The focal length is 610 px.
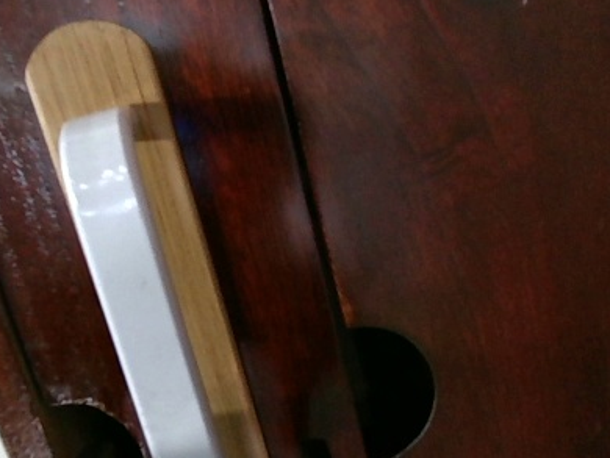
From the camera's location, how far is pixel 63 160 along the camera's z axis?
0.113 metres

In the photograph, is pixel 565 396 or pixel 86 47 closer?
pixel 86 47

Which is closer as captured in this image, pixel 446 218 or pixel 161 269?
pixel 161 269

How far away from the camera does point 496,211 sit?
158mm

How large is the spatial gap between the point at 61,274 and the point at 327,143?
73mm

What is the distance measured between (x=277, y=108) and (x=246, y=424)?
0.266 feet

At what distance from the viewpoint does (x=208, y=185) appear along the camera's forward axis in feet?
0.478

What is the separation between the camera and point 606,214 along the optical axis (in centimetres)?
16.3

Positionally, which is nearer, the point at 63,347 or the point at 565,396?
the point at 63,347

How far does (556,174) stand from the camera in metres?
0.158

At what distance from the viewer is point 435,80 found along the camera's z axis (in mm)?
148

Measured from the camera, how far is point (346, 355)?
0.161 meters

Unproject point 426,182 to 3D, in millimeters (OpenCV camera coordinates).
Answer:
(29, -11, 153)

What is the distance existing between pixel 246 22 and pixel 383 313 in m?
0.079

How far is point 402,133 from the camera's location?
0.492 ft

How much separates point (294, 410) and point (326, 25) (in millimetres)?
98

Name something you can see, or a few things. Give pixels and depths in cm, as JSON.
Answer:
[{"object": "white handle", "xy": [144, 379], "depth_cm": 12.1}]

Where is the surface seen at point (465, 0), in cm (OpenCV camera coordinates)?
(3.6, -5.3, 14.5)
